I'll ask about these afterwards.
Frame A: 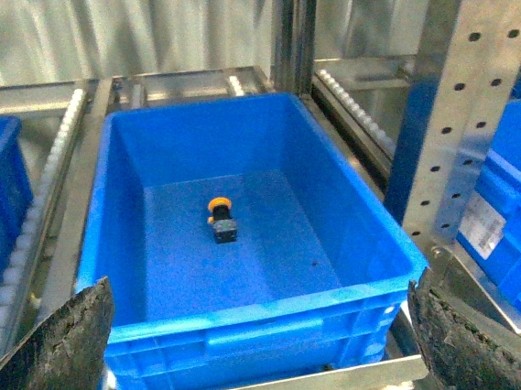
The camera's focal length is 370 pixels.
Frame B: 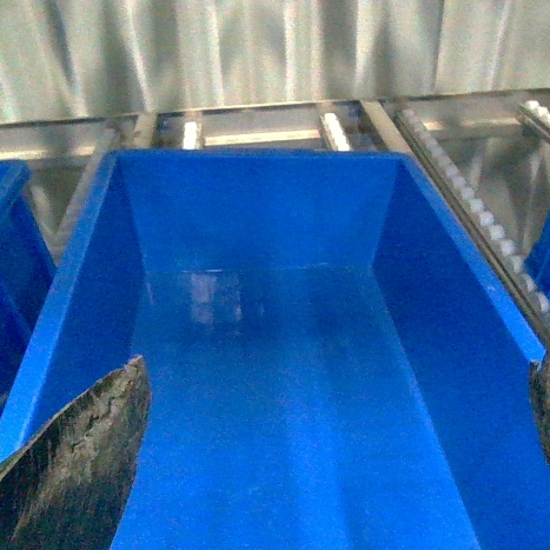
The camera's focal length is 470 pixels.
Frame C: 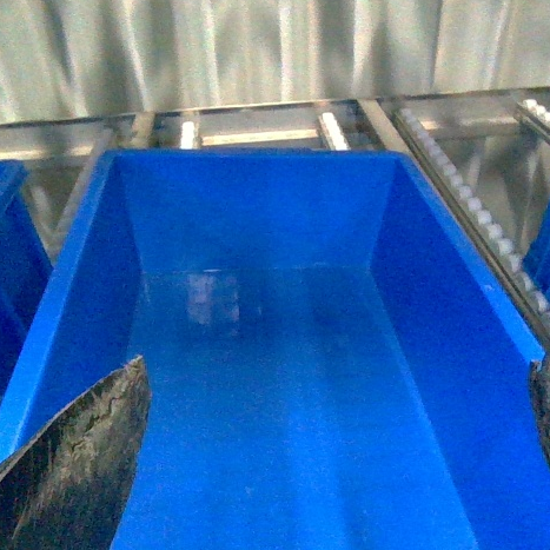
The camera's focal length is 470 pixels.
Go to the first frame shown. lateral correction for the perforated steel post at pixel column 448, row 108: Right.
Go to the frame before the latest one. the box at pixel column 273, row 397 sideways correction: Left: 33 millimeters.
